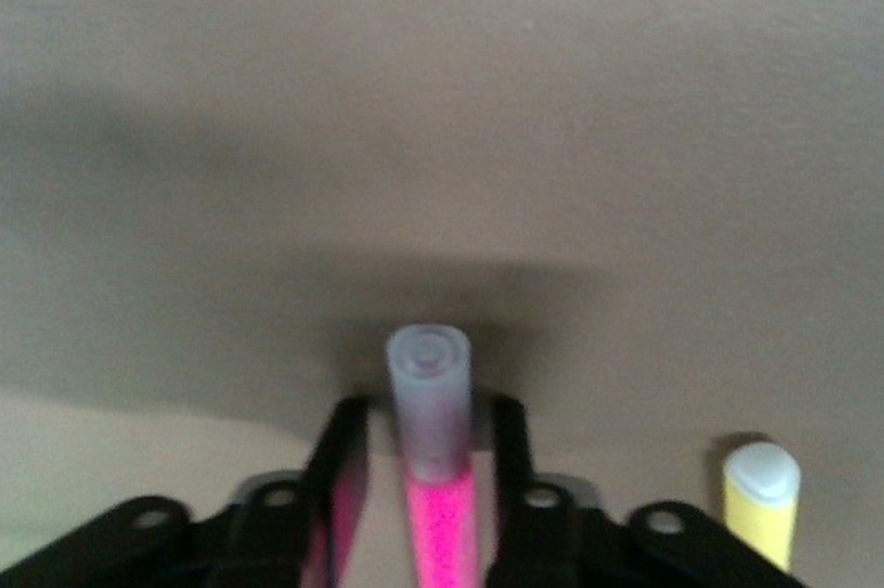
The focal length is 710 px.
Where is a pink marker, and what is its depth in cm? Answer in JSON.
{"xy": [426, 353], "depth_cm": 13.6}
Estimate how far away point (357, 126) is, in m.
0.11
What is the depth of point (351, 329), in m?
0.14
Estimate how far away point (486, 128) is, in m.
0.11
